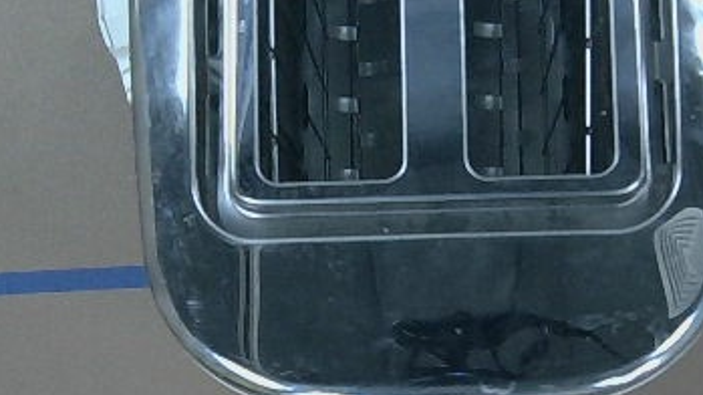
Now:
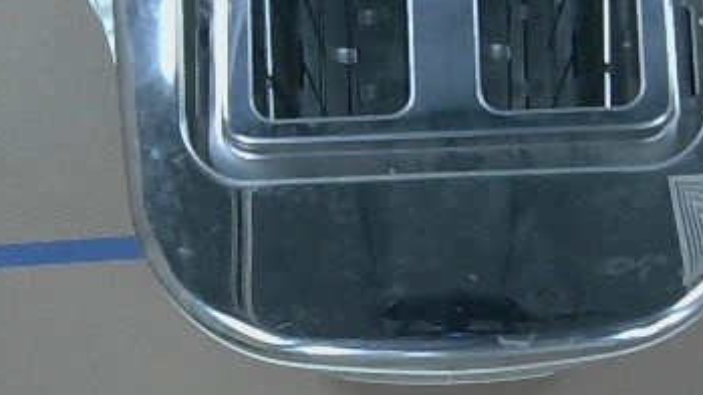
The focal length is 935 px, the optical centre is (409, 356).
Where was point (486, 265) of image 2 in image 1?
[471, 318]
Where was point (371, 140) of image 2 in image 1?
[367, 202]
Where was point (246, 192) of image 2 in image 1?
[253, 250]
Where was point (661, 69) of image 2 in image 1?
[634, 140]
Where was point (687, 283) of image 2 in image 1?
[656, 336]
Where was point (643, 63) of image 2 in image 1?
[617, 135]
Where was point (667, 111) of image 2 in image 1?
[639, 178]
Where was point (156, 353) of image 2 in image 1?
[164, 377]
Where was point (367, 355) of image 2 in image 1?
out of view
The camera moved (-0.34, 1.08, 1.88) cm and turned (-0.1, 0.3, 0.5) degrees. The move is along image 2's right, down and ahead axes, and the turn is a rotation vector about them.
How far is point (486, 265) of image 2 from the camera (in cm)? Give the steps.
In image 1: (471, 318)
Lens distortion: small
Without the rotation = (471, 318) rotated by (0.1, -0.3, -0.5) degrees = (466, 316)
Shift in y = 316 - 265 = 51 px
Pixels from centre = 316 - 356 = -40 px
Depth = (focal length * move down - pixels from centre * move ahead) / shift = (935 * 1.08 - (-40) * 1.88) / 51 = (1009.8 - (-75.2)) / 51 = 1085 / 51 = 21.3 cm
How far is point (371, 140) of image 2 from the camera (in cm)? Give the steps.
In image 1: (367, 202)
Lens distortion: small
Without the rotation = (367, 202) rotated by (0.1, -0.3, -0.5) degrees = (361, 201)
Shift in y = 201 - 140 = 61 px
Pixels from centre = 201 - 356 = -155 px
Depth = (focal length * move down - pixels from centre * move ahead) / shift = (935 * 1.08 - (-155) * 1.88) / 61 = (1009.8 - (-291.4)) / 61 = 1301.2 / 61 = 21.3 cm
